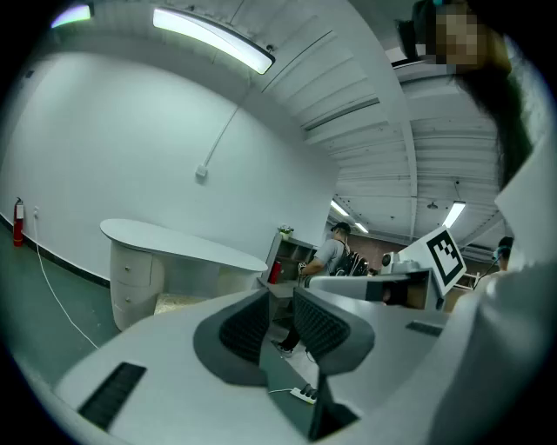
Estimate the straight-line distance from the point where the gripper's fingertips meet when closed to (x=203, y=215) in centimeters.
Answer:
128.8

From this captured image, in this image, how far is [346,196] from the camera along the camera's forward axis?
322.3 centimetres

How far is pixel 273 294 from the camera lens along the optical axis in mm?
1274

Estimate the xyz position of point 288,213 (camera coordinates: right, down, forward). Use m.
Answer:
(0.120, -0.121, 1.700)

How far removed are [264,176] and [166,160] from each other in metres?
1.00

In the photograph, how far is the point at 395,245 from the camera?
3.96 metres

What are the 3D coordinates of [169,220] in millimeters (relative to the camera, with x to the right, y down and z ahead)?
(-998, -21, 990)

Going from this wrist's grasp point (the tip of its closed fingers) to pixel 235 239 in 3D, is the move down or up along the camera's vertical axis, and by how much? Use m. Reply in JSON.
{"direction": "down", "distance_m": 0.127}

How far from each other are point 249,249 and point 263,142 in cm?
126.6

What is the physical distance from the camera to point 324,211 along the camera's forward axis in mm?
2098

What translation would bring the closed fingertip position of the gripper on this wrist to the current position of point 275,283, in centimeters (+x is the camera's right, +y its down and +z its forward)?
(-5.6, 71.4, 144.6)

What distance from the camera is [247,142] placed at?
50.75 inches

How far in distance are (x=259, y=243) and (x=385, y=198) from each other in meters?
2.93

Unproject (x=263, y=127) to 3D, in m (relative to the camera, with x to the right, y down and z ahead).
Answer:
(-0.190, -1.132, 1.351)

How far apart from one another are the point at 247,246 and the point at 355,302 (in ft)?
4.74

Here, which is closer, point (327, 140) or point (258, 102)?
point (258, 102)

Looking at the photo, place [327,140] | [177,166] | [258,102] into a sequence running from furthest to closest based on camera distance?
[327,140]
[258,102]
[177,166]

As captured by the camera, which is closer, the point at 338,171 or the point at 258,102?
the point at 258,102

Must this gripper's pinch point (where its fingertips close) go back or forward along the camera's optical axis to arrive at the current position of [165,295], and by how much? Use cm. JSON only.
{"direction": "forward", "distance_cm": 50.4}

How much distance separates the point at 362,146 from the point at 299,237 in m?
1.63

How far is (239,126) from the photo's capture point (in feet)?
3.97

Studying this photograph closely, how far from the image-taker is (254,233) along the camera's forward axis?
147.6 centimetres

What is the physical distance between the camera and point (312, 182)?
1.88 metres

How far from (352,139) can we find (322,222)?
53.06 inches

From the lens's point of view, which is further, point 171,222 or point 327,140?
point 327,140

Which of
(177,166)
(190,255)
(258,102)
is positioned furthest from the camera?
(258,102)

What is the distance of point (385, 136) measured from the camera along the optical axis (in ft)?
3.95
